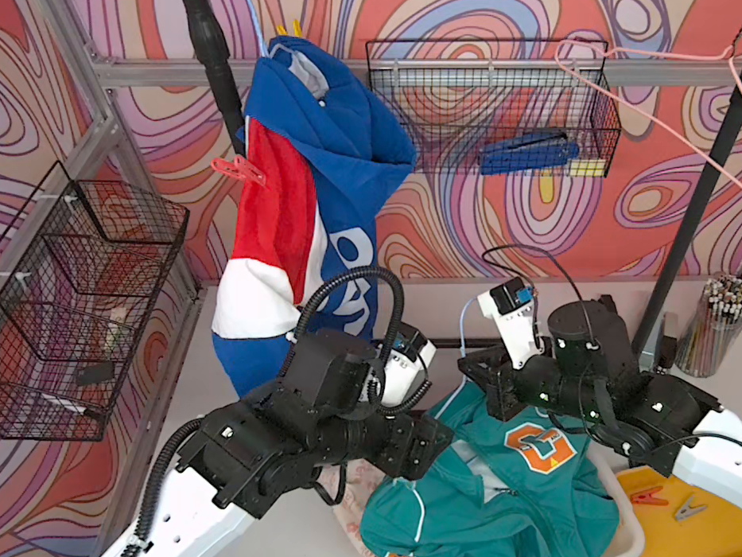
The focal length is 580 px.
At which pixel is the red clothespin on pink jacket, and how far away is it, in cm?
(646, 497), 91.6 cm
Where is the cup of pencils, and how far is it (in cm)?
(726, 302), 94.7 cm
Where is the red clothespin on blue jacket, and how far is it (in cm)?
(239, 169), 54.3 cm
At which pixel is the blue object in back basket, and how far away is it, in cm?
(538, 149), 92.1 cm
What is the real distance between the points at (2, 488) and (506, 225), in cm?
91.4
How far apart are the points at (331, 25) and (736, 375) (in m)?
0.91
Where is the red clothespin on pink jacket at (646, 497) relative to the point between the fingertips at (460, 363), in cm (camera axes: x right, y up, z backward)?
29.8, -21.9, -19.6
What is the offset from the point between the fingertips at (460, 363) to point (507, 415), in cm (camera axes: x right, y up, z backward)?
4.9, -5.4, 8.0
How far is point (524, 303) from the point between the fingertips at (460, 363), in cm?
13.7
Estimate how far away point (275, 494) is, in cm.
46.6
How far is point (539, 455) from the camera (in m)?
0.76
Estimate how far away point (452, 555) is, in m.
0.73
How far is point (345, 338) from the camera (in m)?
0.53
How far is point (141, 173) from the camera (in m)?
1.03
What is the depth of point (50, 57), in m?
0.84
